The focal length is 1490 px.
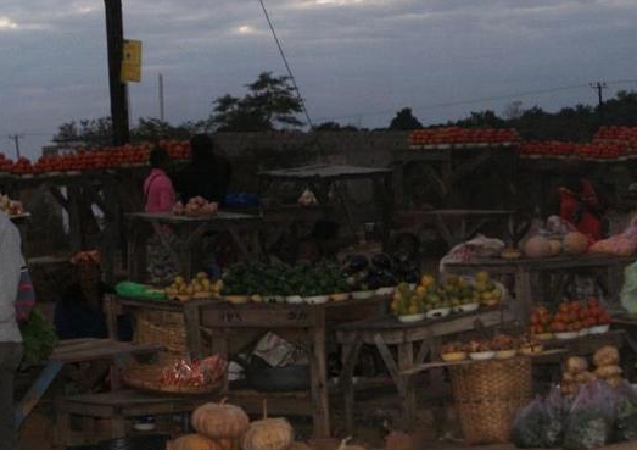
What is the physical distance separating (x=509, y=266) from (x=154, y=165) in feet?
15.5

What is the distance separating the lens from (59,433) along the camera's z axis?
10.8 meters

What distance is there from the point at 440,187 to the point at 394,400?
10.5 metres

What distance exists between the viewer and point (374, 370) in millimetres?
13439

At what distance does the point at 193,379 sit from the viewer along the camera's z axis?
10.5 m

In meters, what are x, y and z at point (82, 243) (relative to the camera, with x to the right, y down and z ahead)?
(-3.13, 0.24, 19.68)

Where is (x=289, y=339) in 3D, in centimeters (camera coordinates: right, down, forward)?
(-22, 85, 1117)

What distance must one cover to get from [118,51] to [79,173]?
162 cm

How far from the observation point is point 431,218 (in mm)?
19858

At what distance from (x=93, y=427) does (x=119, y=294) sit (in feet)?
8.47

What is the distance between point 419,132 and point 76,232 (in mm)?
5406

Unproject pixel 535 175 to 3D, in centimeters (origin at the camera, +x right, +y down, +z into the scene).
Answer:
(329, -76, 2279)

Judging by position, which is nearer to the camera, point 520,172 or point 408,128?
point 520,172

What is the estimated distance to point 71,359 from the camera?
1010 centimetres

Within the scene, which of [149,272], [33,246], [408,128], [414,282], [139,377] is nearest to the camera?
[139,377]

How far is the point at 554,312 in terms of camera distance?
1364 centimetres

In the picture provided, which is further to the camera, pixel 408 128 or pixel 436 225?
pixel 408 128

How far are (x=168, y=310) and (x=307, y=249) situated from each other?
2616 millimetres

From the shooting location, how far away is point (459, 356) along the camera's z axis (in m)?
10.7

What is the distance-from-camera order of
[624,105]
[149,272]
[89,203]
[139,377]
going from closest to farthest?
[139,377] → [149,272] → [89,203] → [624,105]

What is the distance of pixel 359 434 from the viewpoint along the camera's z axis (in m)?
11.4

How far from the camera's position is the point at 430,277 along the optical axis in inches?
448

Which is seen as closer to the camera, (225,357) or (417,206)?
(225,357)
